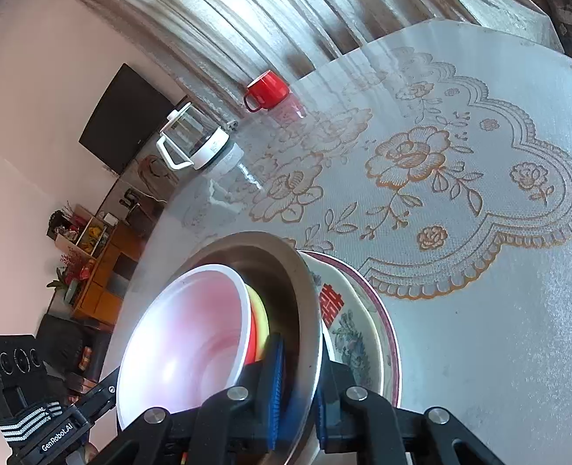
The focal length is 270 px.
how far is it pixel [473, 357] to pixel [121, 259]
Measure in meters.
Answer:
In the real scene, pixel [473, 357] and pixel [121, 259] are separated by 3.326 meters, point to point.
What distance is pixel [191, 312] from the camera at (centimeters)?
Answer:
Pixel [191, 312] sits 16.3 centimeters from the camera.
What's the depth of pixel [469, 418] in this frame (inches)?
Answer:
Looking through the camera, pixel [469, 418] is about 3.3 inches away.
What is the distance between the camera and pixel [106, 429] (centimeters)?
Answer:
In this image, the depth of pixel [106, 429] is roughly 28.2 centimeters.
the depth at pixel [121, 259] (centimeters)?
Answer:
The camera sees pixel [121, 259] at a depth of 273.1 centimeters.
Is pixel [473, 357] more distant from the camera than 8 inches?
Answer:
No
